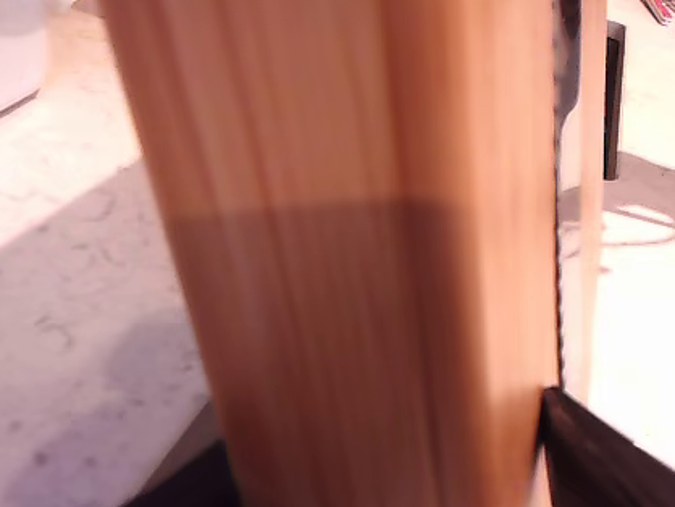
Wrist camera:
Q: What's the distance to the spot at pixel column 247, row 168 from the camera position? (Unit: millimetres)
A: approximately 71 millimetres
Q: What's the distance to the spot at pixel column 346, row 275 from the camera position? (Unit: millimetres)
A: approximately 75 millimetres
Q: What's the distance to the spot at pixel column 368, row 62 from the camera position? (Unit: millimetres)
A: approximately 65 millimetres
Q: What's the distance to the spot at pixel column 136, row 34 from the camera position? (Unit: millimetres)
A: approximately 66 millimetres
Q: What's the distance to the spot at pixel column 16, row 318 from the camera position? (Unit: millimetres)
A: approximately 265 millimetres
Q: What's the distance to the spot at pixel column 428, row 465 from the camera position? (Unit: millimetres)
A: approximately 83 millimetres
